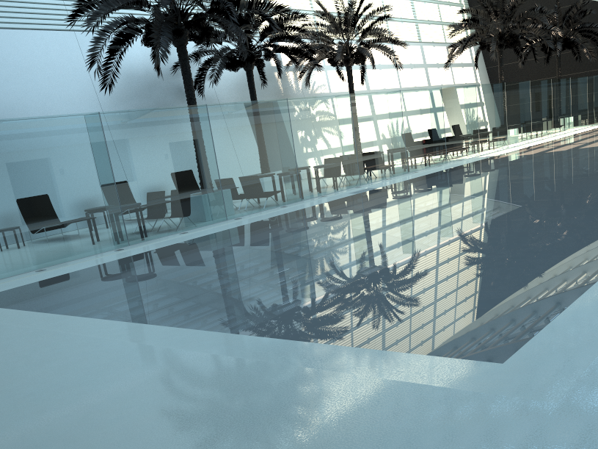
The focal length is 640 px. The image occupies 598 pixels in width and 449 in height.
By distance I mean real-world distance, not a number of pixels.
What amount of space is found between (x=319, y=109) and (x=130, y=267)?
30.0 feet

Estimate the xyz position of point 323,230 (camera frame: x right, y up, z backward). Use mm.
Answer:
(446, -119, -11882)

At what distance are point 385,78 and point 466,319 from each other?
29.5 m

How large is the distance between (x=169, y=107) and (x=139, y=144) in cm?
120

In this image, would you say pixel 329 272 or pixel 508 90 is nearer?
pixel 329 272

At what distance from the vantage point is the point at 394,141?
21338 millimetres

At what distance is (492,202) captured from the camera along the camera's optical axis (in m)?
12.3

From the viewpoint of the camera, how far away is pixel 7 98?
1877 cm

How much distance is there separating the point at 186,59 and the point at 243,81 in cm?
982

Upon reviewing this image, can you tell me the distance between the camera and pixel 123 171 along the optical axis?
13.4 m

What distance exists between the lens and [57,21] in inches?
812

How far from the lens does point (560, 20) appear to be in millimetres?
36323

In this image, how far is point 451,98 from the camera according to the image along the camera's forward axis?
24.4 metres

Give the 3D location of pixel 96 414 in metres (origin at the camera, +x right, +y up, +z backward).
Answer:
(-1.40, -1.30, -4.28)

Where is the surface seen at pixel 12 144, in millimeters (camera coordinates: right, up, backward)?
(-5014, 1359, -11746)

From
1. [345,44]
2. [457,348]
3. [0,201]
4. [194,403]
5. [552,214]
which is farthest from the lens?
[345,44]

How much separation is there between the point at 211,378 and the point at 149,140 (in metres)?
10.0

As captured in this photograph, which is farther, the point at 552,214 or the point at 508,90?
the point at 508,90

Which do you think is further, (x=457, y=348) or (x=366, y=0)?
(x=366, y=0)

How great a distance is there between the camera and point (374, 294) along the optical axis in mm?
6644

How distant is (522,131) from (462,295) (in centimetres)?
2536

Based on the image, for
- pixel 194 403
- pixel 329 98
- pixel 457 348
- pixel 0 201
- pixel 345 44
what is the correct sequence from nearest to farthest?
pixel 194 403 < pixel 457 348 < pixel 0 201 < pixel 329 98 < pixel 345 44

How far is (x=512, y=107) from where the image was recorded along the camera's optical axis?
2870 cm
